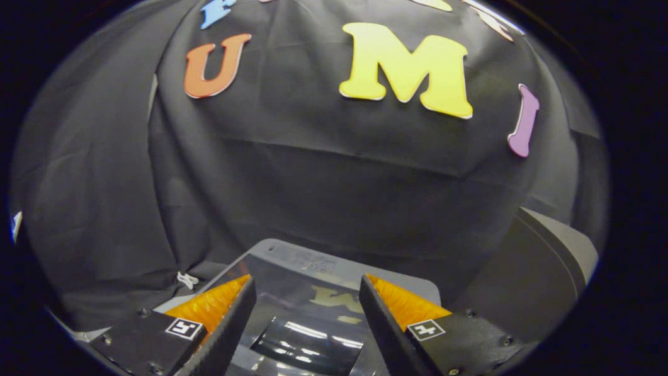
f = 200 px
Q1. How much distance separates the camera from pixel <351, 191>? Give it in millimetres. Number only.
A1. 345

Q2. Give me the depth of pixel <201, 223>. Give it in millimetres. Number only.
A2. 459

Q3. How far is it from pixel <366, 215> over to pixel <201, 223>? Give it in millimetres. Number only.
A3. 433

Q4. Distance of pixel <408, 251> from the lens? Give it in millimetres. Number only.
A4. 360

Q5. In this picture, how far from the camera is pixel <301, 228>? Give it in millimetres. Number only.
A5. 388

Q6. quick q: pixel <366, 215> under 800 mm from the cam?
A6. yes

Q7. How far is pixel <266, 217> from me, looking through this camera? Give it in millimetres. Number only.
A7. 398

